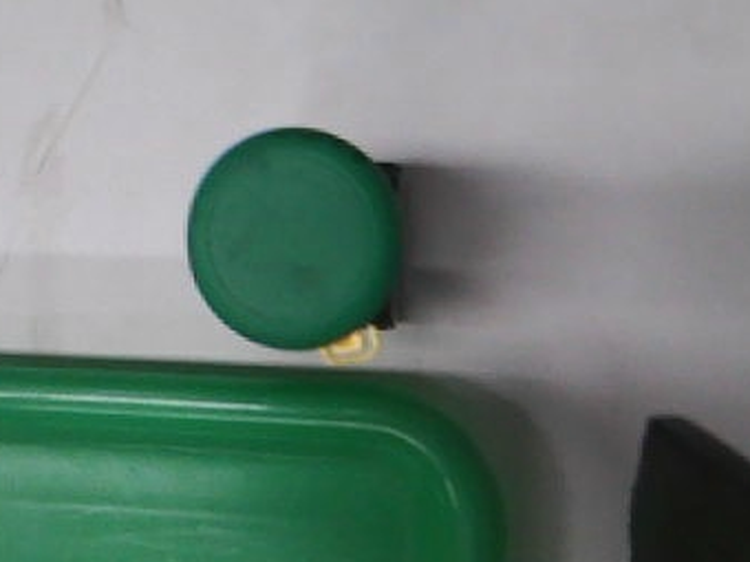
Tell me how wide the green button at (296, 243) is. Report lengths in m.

around 0.04 meters

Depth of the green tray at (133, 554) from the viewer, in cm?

around 27 centimeters

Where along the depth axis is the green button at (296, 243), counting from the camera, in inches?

around 7 inches

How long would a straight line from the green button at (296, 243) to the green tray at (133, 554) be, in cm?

around 12 centimeters

